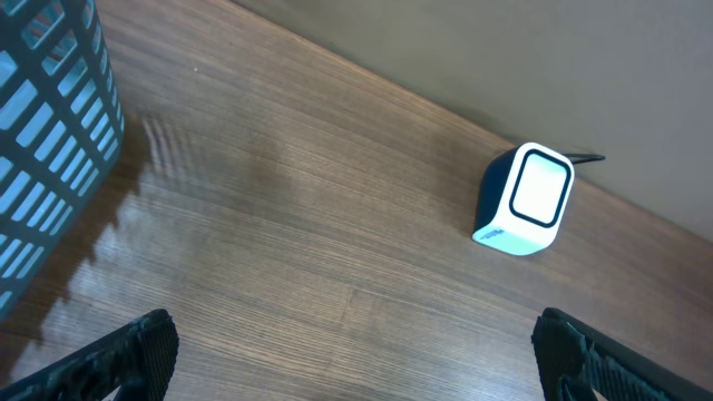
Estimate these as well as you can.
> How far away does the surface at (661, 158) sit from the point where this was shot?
Approximately 48.7 cm.
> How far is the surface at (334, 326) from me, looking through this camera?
Approximately 38.5 cm.
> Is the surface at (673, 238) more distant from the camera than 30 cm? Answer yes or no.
Yes.
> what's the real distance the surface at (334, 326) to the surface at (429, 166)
Approximately 23.8 cm.
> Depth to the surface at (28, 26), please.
Approximately 17.2 cm.
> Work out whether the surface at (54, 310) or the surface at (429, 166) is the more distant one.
The surface at (429, 166).
